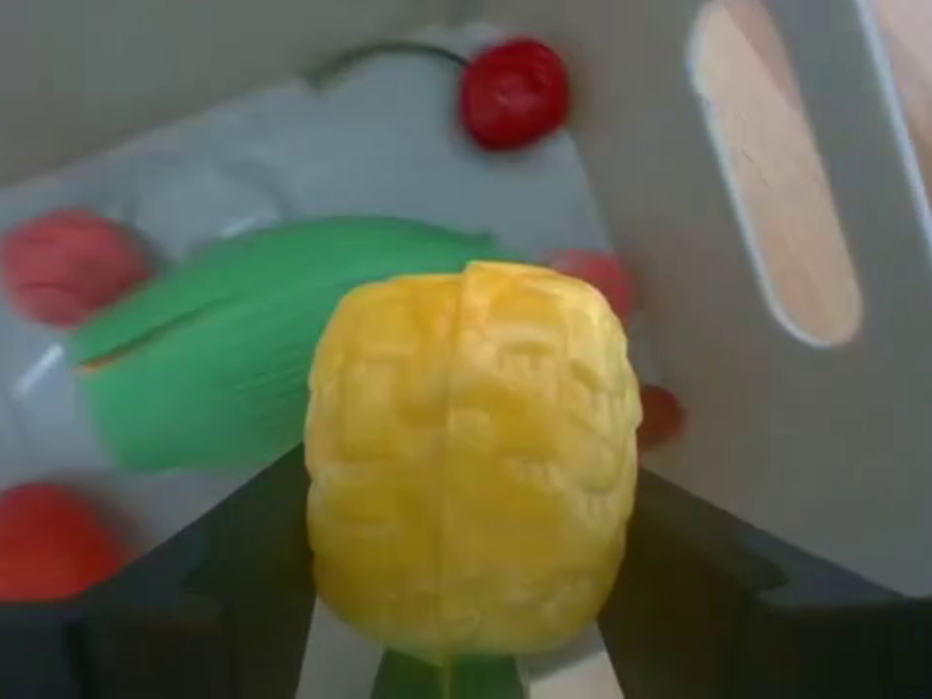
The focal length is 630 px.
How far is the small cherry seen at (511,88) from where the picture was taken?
6.0 inches

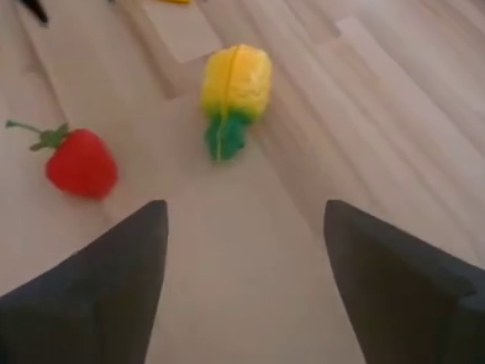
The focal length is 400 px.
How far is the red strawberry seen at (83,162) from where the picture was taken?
9.6 inches

